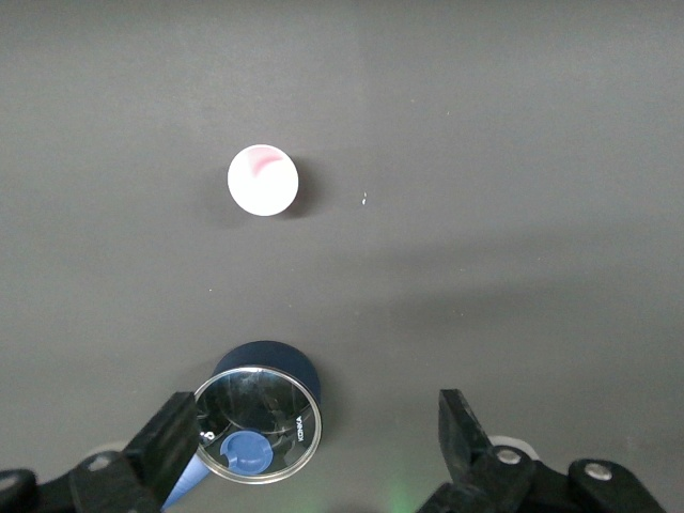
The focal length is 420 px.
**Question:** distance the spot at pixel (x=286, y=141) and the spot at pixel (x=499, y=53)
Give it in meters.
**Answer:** approx. 0.282 metres

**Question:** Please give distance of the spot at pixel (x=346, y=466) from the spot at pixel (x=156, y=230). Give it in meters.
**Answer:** approx. 0.454 metres

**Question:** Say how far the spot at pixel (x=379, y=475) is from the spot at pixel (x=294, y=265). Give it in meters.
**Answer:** approx. 0.366 metres

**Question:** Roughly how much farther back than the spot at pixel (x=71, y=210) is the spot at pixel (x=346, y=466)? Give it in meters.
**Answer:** approx. 0.109 metres

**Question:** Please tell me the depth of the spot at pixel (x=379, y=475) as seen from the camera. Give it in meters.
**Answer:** approx. 0.652 metres

